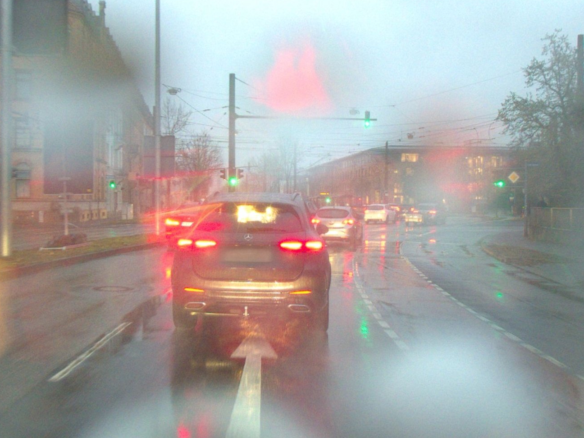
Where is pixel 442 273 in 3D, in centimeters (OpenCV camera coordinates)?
(355, 123, 1743)

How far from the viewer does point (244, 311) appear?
7.60 meters

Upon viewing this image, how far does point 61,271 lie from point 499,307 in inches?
348

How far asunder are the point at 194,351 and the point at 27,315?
10.4 ft

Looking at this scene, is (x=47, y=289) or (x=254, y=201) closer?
(x=254, y=201)

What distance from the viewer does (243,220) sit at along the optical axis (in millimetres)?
7719

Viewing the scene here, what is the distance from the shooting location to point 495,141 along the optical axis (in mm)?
36182

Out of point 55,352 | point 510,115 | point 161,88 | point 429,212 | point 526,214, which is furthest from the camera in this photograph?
point 429,212

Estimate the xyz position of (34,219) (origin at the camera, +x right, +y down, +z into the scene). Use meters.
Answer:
(-18.77, 0.04, 52.40)

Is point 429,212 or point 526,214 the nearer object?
point 526,214

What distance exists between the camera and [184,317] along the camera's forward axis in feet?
25.0

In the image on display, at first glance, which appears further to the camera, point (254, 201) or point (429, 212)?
point (429, 212)

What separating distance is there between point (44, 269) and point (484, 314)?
9.28m

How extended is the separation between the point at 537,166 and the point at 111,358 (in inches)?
1244

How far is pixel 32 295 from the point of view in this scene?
11.4 meters

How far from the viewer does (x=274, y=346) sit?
764 cm

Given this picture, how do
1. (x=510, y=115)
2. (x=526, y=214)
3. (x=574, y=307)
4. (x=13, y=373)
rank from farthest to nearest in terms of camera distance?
(x=510, y=115), (x=526, y=214), (x=574, y=307), (x=13, y=373)

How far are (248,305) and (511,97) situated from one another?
111 feet

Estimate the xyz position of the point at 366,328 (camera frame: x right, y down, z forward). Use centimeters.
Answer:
(78, 110, 770)

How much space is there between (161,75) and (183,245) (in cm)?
2093

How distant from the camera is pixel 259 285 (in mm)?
7705

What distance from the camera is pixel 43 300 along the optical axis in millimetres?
10894

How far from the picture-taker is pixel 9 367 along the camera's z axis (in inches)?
257
